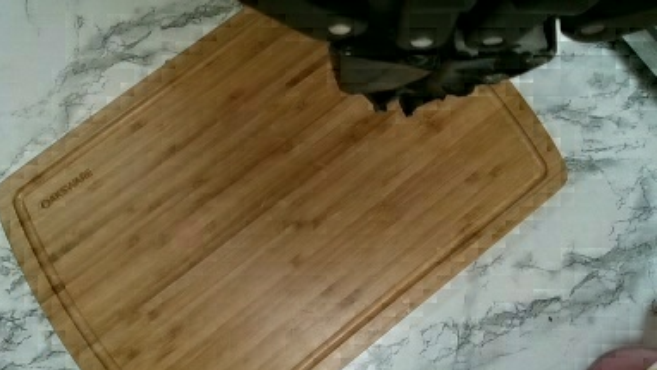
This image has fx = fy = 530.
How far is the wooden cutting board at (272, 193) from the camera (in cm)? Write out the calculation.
Physical size ≈ 29.5 cm
Edge pixels: (174, 58), (377, 338)
Size in pixels = sqrt((377 - 174)^2 + (338 - 58)^2) = 346 px
Distance = focal length * physical size / size in pixels = 530 * 29.5 / 346 = 45.2 cm
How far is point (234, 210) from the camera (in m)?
0.438
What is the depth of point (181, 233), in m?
0.437
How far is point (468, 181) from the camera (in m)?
0.438
